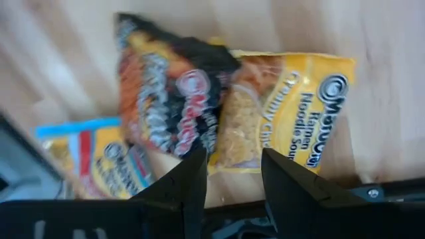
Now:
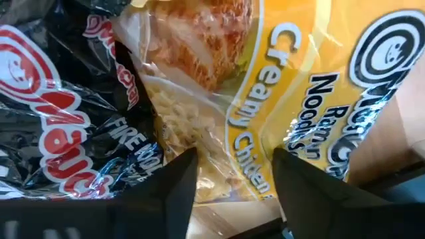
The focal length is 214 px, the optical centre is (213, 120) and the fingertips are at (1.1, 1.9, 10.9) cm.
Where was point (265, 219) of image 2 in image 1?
[257, 197]
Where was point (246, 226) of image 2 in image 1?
[241, 198]
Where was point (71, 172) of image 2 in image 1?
[186, 127]
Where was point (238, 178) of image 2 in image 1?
[257, 150]
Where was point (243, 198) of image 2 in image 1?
[258, 165]
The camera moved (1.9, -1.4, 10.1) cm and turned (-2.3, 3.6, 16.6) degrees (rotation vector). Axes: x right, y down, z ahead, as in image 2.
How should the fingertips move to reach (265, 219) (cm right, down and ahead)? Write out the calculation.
Same point in image 1: (257, 197)
Lens distortion: small
Without the rotation = (257, 197) rotated by (2.3, -3.6, -16.6) degrees = (261, 173)
Disparity in y = 173 - 219 = -46 px
Pixels from centre = 173 - 120 = 53 px
Depth = (focal length · move down - pixels from centre · move ahead) / disparity = (214 · (-1.4) - 53 · 10.1) / (-46) = (-299.6 - 535.3) / (-46) = -834.9 / (-46) = 18.1 cm
Right of the camera = (x - centre x) · depth / focal length = (265 - 213) · 18.1 / 214 = 4.4 cm
Down from the camera = (y - centre y) · depth / focal length = (219 - 120) · 18.1 / 214 = 8.4 cm
From the fingertips = (right, down, depth) - fingertips = (4.4, 8.4, 18.1) - (1.1, 1.9, 10.9) = (3.3, 6.5, 7.2) cm
Is that point where the fingertips would close? no
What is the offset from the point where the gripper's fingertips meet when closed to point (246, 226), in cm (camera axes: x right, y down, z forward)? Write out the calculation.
Same point in image 1: (241, 198)
Lens distortion: small
Without the rotation = (241, 198) rotated by (2.3, -3.6, -16.6) degrees = (247, 179)
Disparity in y = 179 - 226 = -47 px
Pixels from centre = 179 - 120 = 59 px
Depth = (focal length · move down - pixels from centre · move ahead) / disparity = (214 · (-1.4) - 59 · 10.1) / (-47) = (-299.6 - 595.9) / (-47) = -895.5 / (-47) = 19.1 cm
Right of the camera = (x - centre x) · depth / focal length = (246 - 213) · 19.1 / 214 = 2.9 cm
Down from the camera = (y - centre y) · depth / focal length = (226 - 120) · 19.1 / 214 = 9.5 cm
From the fingertips = (right, down, depth) - fingertips = (2.9, 9.5, 19.1) - (1.1, 1.9, 10.9) = (1.8, 7.6, 8.2) cm
Is that point where the fingertips would close? no
